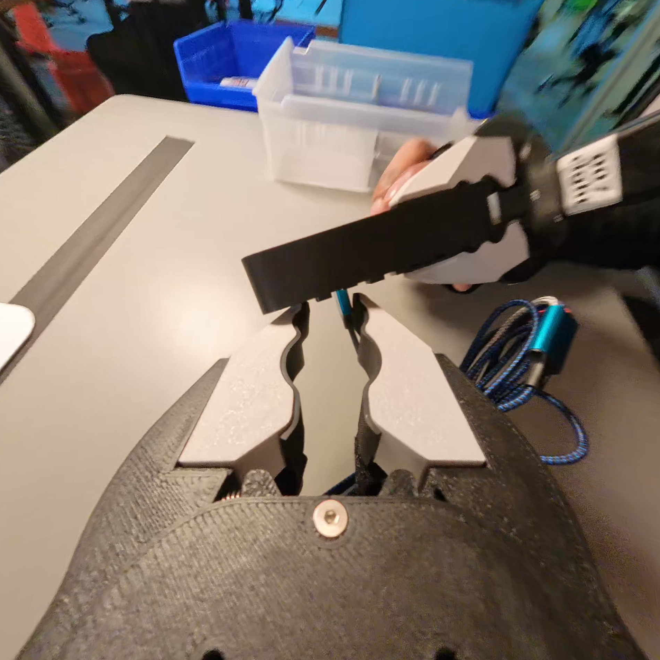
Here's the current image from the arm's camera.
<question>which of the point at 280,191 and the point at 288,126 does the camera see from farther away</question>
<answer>That's the point at 280,191.</answer>
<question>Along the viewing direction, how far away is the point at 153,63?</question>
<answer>156.4 cm or so.</answer>
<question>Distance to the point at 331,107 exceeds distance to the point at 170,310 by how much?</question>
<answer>4.2 cm more distance.</answer>
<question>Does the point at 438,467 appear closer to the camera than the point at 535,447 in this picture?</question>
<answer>yes</answer>
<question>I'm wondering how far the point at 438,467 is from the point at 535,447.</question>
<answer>21.9 cm or so.</answer>
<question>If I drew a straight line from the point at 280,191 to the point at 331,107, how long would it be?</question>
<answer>Best guess: 11.5 cm.</answer>
